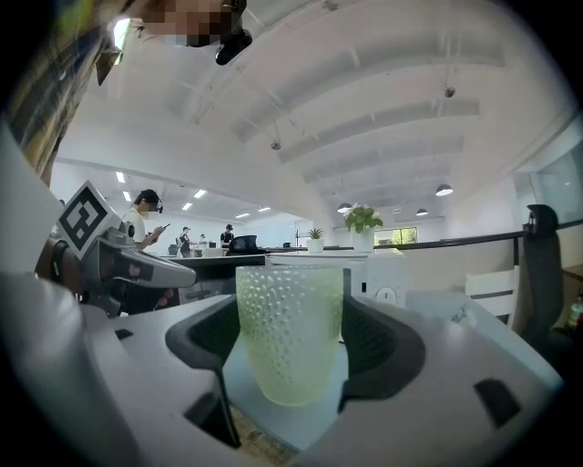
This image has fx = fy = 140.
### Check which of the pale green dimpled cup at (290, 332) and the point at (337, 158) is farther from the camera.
point at (337, 158)

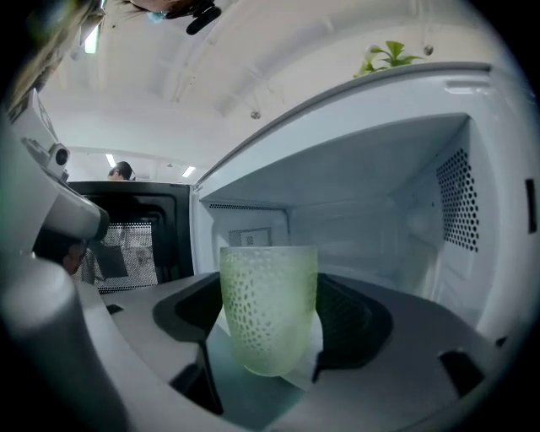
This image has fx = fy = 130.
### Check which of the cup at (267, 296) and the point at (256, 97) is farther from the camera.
point at (256, 97)

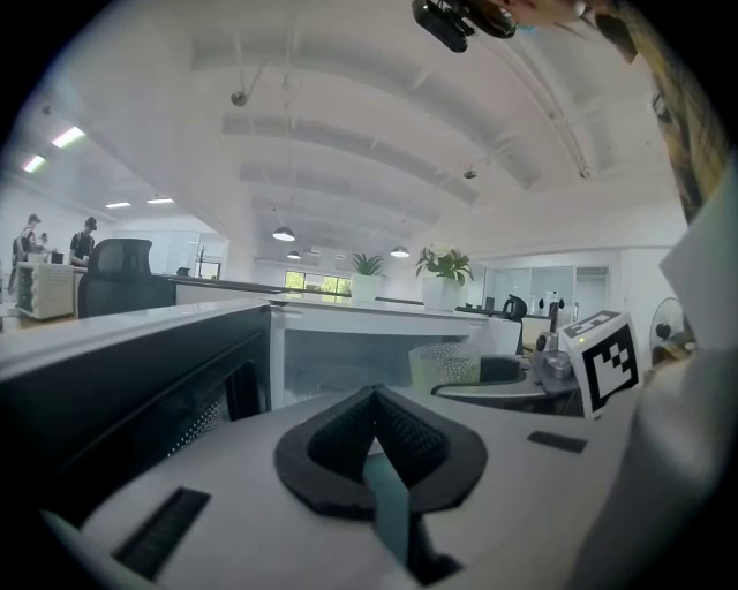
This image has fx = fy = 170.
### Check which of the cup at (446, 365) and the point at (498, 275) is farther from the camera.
point at (498, 275)

